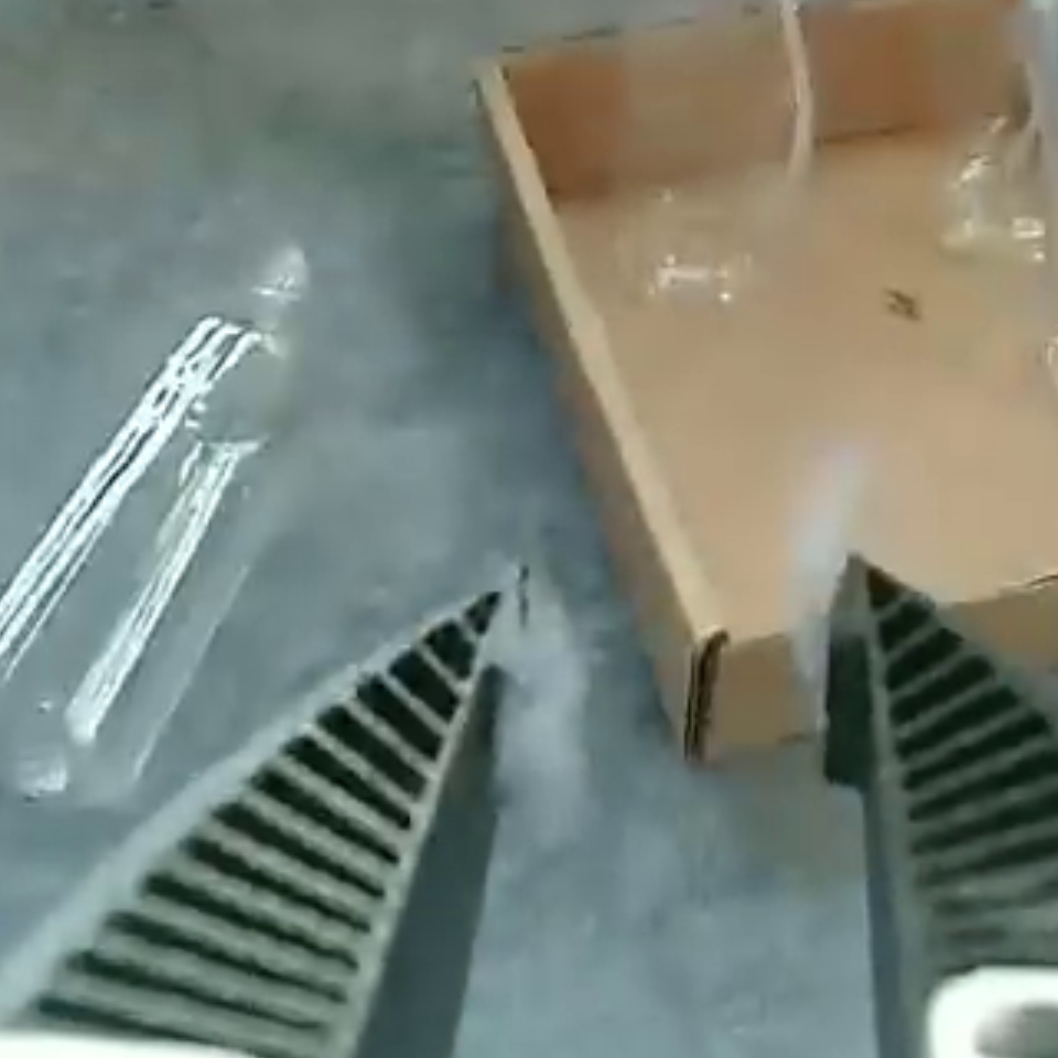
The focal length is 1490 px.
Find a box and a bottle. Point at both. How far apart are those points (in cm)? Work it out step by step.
Box: pixel (891, 345), depth ≈ 32.8 cm
Bottle: pixel (67, 679), depth ≈ 27.4 cm
Gap in the image plane ≈ 17.2 cm
Depth gap = 32.8 - 27.4 = 5.4 cm
Straight-line distance = √(gap in the image plane² + depth gap²) = √(17.2² + 5.4²) = 18.0 cm
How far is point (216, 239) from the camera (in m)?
0.347
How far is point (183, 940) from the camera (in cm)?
8.4
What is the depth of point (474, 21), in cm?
40.1
